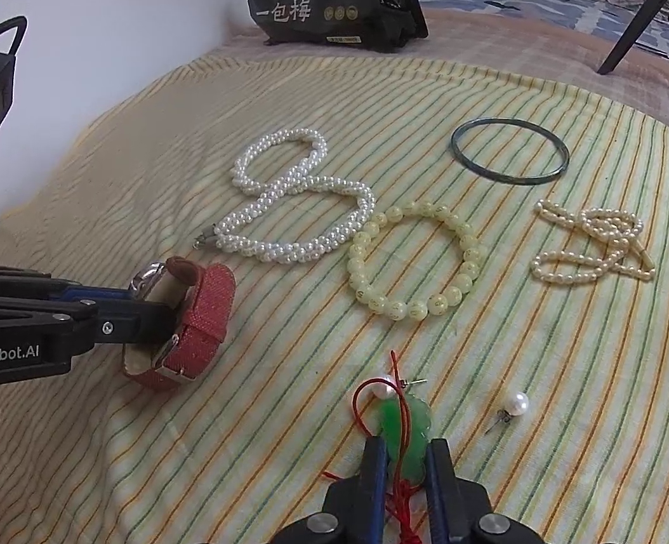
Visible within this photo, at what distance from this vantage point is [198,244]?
0.204 meters

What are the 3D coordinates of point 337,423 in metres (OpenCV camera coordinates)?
(0.000, 0.051, 0.126)

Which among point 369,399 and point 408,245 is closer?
point 369,399

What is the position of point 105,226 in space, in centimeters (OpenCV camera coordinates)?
(-16.9, -4.0, 25.1)

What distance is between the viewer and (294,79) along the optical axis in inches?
13.05

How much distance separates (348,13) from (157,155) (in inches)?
9.21

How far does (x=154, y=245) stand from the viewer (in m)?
0.217

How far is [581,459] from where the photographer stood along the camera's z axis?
9.6cm

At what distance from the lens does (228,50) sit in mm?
492

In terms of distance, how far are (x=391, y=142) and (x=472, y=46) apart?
0.216 m

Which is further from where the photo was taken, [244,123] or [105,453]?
[244,123]

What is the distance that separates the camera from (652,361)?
0.352ft

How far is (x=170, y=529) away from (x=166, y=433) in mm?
39

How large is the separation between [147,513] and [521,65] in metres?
0.407

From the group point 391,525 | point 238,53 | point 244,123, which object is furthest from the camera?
point 238,53

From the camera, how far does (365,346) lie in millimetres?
142

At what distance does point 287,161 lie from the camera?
23.6 cm
